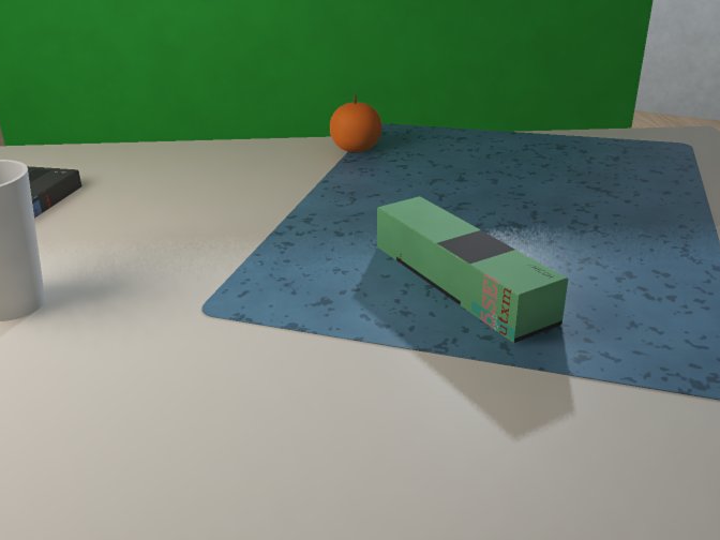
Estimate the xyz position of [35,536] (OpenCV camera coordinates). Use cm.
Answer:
(-16.5, 13.6, 35.9)

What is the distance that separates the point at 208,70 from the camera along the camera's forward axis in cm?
115.9

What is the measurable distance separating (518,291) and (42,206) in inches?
19.59

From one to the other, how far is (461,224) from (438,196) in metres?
0.16

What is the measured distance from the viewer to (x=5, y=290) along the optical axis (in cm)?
52.8

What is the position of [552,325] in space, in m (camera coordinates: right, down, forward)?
(0.137, 0.039, 0.519)

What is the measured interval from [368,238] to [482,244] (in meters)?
0.14

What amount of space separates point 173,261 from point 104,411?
8.00 inches

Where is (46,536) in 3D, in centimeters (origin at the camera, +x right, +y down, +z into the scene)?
(-15.9, 13.6, 35.9)

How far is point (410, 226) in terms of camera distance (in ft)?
1.92

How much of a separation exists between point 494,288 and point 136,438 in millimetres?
258

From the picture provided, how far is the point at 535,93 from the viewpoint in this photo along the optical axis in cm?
119.0

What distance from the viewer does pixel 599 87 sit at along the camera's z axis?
1187mm

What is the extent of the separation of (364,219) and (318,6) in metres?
0.56

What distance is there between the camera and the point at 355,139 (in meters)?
0.84

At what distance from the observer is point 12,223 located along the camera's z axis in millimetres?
509

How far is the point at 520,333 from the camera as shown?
504 millimetres

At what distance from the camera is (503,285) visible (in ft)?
1.64
